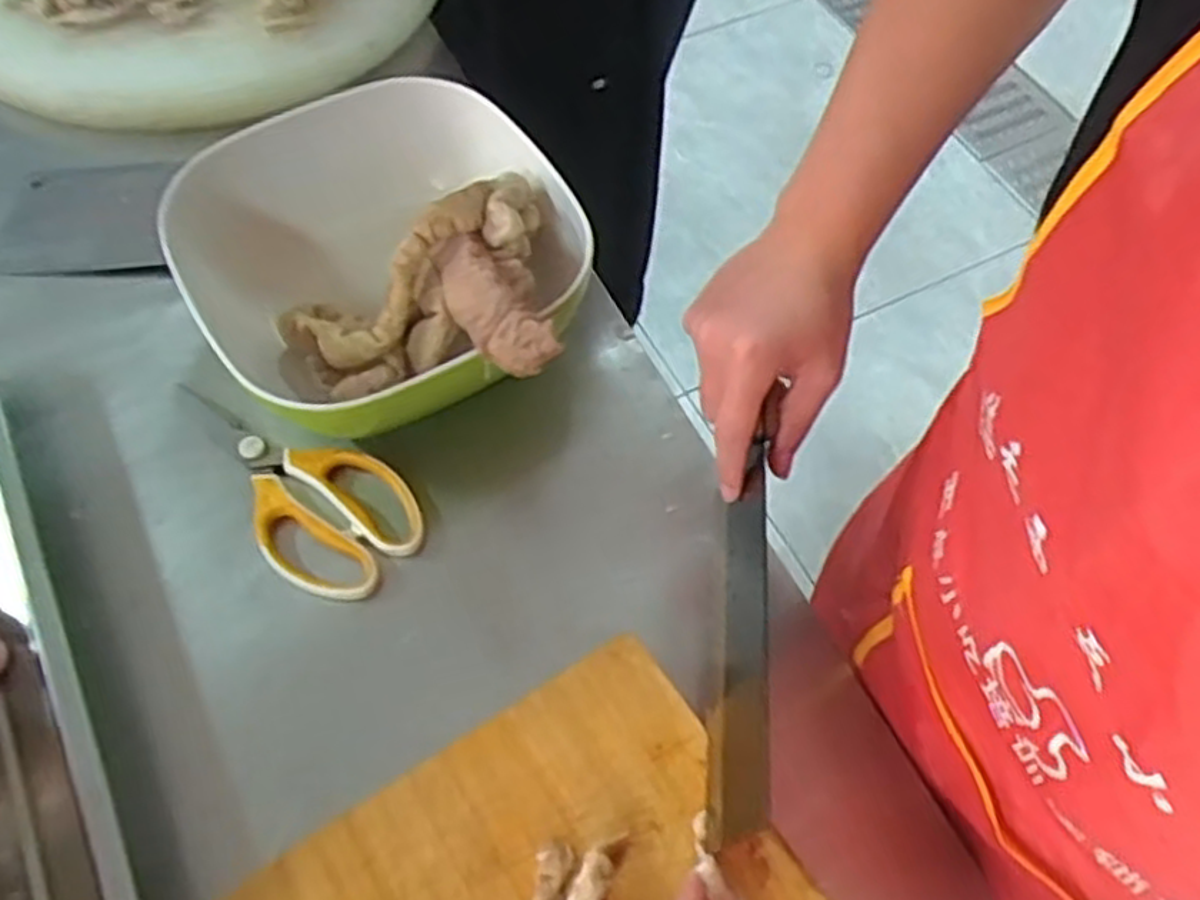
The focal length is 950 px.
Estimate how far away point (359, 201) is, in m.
0.61
